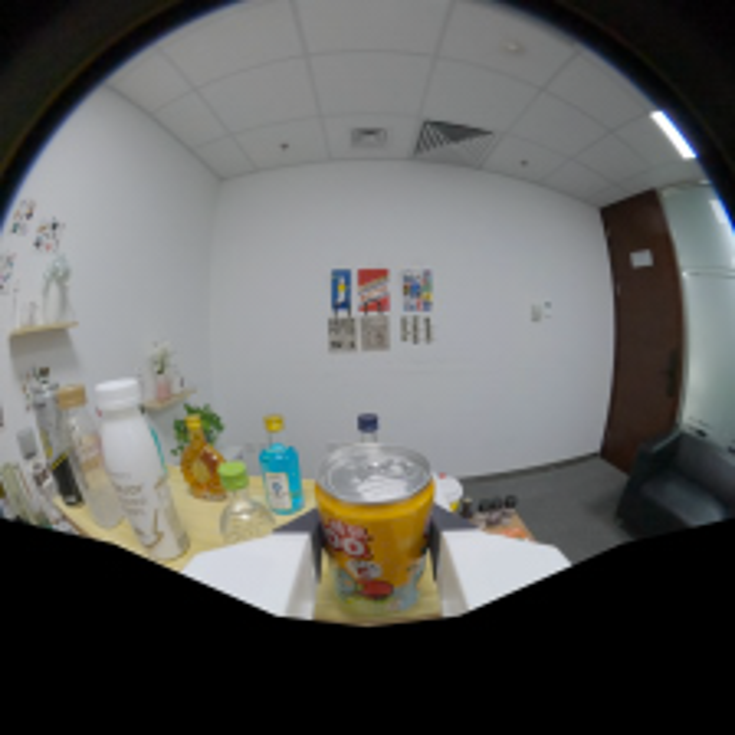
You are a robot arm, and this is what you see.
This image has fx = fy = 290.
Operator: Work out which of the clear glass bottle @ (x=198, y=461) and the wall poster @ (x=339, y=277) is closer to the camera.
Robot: The clear glass bottle is closer to the camera.
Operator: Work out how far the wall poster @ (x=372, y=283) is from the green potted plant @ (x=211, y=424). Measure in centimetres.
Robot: Approximately 133.8 centimeters.
